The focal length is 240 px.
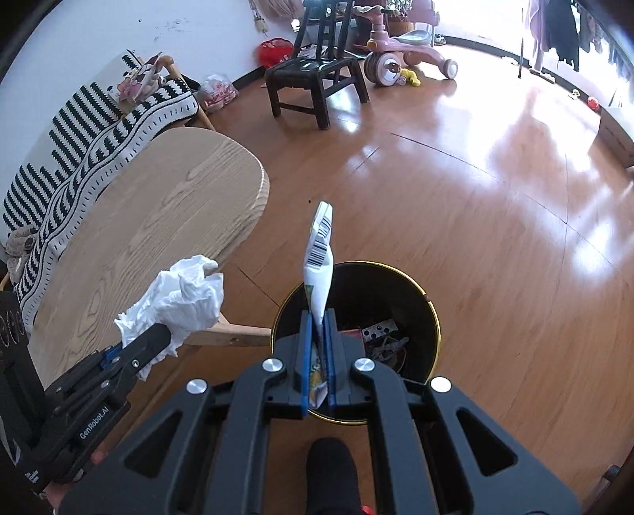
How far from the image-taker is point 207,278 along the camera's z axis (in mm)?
150

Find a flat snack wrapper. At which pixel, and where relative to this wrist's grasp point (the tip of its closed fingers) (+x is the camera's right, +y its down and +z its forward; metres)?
(319, 254), offset (0.000, -0.039, -0.010)

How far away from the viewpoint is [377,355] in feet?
1.447

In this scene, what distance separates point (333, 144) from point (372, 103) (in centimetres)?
40.5

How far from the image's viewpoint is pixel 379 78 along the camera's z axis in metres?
1.038

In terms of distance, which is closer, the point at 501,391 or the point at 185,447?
the point at 185,447

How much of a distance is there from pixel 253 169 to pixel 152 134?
102.5cm

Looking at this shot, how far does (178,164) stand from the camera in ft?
1.038

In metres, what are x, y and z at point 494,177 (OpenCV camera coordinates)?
(0.634, -0.295, 0.667)

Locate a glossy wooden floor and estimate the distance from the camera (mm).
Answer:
(495, 222), 594 mm

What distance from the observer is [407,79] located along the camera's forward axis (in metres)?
1.077

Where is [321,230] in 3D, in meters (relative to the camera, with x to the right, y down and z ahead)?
(0.002, -0.015, 0.122)

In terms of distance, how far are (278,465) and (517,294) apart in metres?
0.755

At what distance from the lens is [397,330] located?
454mm

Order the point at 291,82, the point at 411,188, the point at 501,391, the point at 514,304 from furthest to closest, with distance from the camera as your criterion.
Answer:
the point at 291,82, the point at 411,188, the point at 514,304, the point at 501,391

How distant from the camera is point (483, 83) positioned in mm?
1021

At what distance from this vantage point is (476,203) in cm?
64.0

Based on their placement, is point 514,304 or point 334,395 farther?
point 514,304

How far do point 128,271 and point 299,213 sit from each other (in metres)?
0.598
